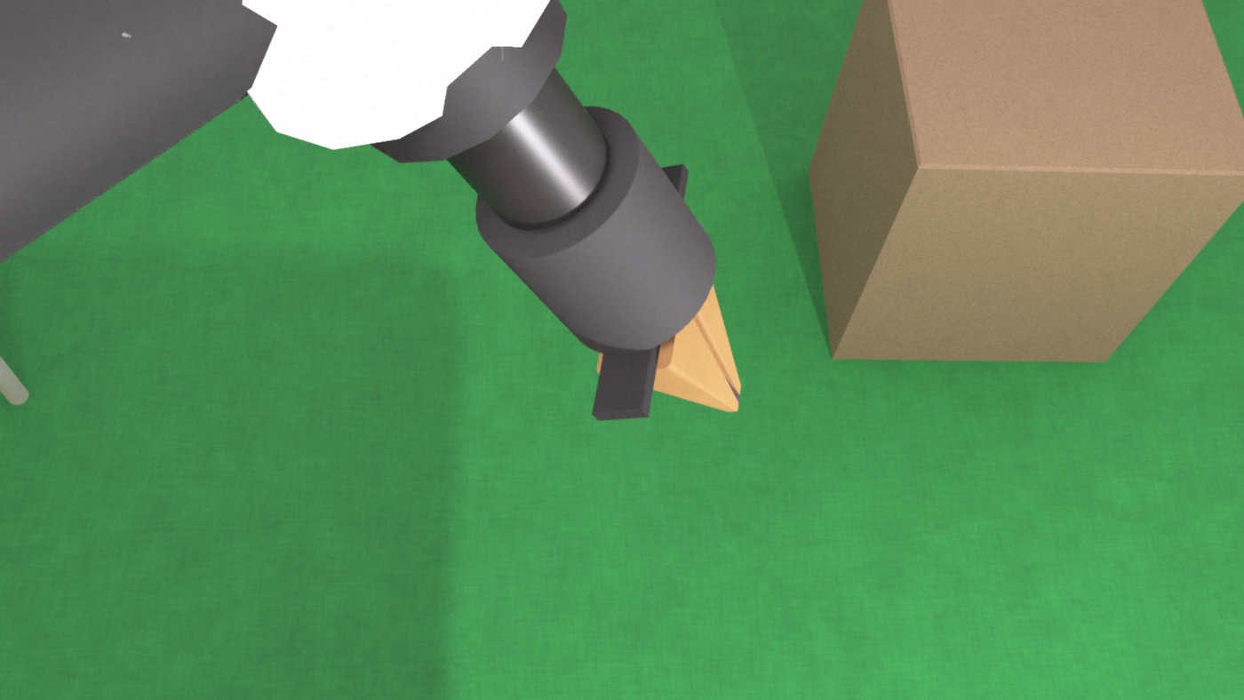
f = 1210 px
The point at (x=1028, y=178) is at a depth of 1.46 metres.
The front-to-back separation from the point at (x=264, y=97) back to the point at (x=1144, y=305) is 1.46 metres.
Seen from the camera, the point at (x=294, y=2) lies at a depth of 0.26 metres.
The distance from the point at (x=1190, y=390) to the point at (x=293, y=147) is 1.48 metres.
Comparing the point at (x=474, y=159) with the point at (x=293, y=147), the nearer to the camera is the point at (x=474, y=159).
